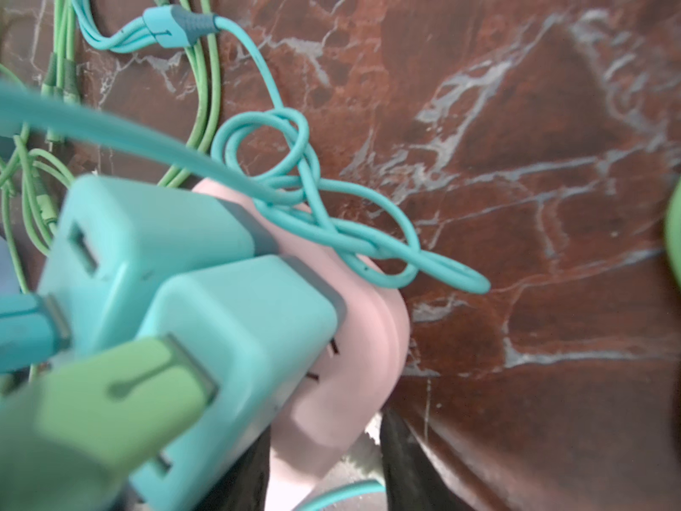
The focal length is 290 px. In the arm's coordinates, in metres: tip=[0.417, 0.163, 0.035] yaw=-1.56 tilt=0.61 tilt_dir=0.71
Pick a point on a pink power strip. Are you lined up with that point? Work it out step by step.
Pink power strip: pixel (345, 389)
Spot straight below the gripper: (319, 421)
Gap right in the image ≈ 0.012 m
Gap up in the image ≈ 0.014 m
Image right, in the arm's axes = (cos(yaw), sin(yaw)) = (cos(-1.56), sin(-1.56)) = (0.011, -1.000)
Image up, in the arm's axes = (-sin(yaw), cos(yaw)) = (1.000, 0.011)
Move = gap right × image right + gap up × image up = 0.012 × (0.011, -1.000) + 0.014 × (1.000, 0.011) = (0.014, -0.012) m
Goal = tip + move = (0.417, 0.163) + (0.014, -0.012) = (0.431, 0.151) m
Length of the move = √(0.014² + (-0.012)²) = 0.018 m
Lined up (within 0.02 m)? 0.018 < 0.02, so yes
